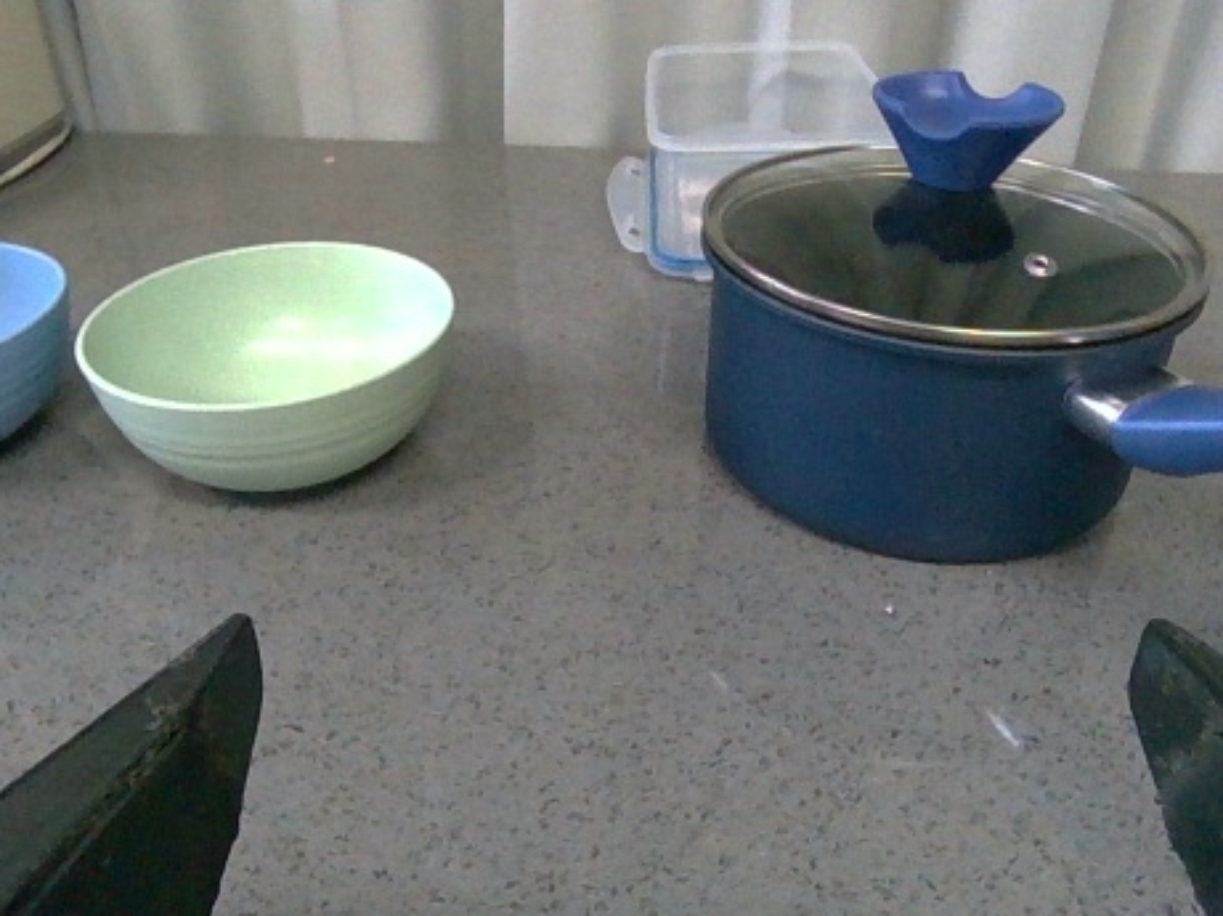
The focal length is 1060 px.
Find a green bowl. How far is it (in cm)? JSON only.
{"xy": [261, 367], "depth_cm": 44.0}
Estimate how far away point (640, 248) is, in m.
0.569
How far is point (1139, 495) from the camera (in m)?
0.384
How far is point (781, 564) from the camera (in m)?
0.352
